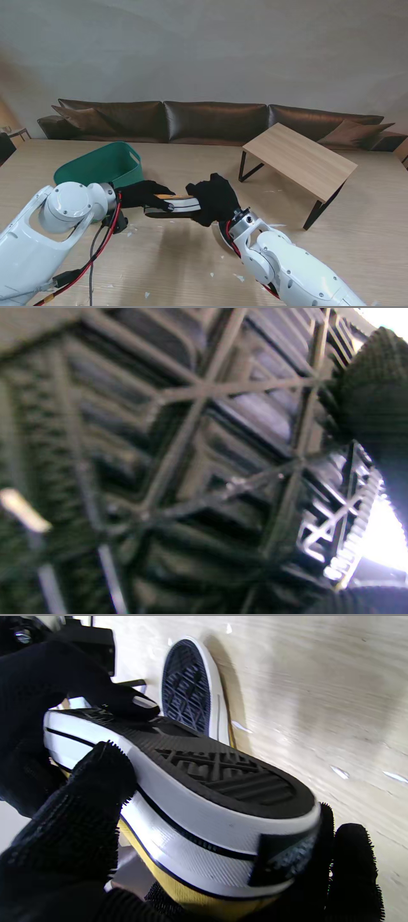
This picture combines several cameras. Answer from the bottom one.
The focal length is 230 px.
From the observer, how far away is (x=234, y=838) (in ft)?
0.240

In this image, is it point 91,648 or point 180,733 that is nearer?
point 180,733

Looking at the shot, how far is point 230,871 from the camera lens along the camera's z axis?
7.6 centimetres

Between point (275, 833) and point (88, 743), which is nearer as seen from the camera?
point (275, 833)

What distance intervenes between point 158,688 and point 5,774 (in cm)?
37.2

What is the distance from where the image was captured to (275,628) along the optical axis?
0.217m

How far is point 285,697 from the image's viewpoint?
233mm

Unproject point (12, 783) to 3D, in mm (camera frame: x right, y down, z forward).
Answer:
(-106, 8, 133)

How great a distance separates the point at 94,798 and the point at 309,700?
0.206 metres

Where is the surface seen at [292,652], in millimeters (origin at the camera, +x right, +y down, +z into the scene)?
(81, -105, 210)

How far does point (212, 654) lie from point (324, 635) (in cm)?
14.9

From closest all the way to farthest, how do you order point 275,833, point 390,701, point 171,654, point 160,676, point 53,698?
point 275,833 < point 53,698 < point 390,701 < point 171,654 < point 160,676

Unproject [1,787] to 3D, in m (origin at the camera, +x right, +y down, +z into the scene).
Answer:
(-0.110, 0.010, 0.131)

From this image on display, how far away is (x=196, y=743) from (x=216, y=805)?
0.146 ft

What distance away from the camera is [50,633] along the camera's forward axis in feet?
0.640

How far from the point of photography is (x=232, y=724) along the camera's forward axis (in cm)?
31.6

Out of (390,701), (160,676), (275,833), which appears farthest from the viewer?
(160,676)

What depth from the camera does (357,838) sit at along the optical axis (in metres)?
0.093

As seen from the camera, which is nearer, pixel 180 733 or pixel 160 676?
pixel 180 733

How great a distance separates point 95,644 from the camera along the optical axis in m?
0.204

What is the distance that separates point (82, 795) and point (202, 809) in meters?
0.036

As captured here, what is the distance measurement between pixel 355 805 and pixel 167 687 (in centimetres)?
25.6

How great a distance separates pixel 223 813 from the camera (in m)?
0.072
